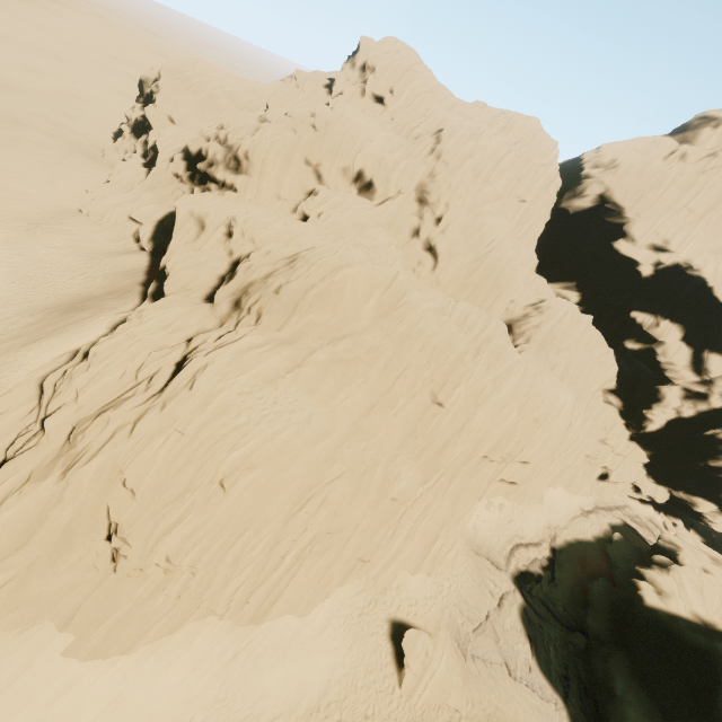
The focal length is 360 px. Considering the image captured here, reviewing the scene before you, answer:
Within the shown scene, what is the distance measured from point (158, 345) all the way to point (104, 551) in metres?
10.1

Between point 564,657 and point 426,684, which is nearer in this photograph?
point 426,684

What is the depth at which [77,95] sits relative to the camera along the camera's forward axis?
72875 mm

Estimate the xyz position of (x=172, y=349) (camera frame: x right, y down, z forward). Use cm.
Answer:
(-1017, -64, 1944)

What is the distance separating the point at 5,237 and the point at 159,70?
38.5 m

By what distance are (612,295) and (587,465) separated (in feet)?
67.7

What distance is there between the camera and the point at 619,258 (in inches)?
1676

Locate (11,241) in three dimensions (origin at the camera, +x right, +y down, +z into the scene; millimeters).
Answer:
(-29318, -9994, 30312)

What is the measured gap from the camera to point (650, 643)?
24.8 m

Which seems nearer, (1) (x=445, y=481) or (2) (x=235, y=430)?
(2) (x=235, y=430)

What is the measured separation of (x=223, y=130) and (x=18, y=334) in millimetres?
27097

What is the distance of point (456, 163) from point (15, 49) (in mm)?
109101

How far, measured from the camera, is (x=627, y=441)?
132 feet

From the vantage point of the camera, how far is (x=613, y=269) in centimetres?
4350

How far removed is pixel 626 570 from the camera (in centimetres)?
3188

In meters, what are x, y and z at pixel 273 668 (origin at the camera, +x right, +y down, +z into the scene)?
(-4.53, 15.94, 18.72)

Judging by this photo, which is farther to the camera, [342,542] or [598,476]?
[598,476]

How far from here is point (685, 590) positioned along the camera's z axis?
87.2ft

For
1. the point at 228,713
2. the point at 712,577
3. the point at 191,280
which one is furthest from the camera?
the point at 712,577

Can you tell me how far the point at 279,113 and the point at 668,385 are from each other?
49383mm

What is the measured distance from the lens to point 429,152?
3556 centimetres

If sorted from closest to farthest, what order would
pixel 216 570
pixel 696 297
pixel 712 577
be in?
pixel 216 570
pixel 712 577
pixel 696 297

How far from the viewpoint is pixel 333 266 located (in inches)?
840
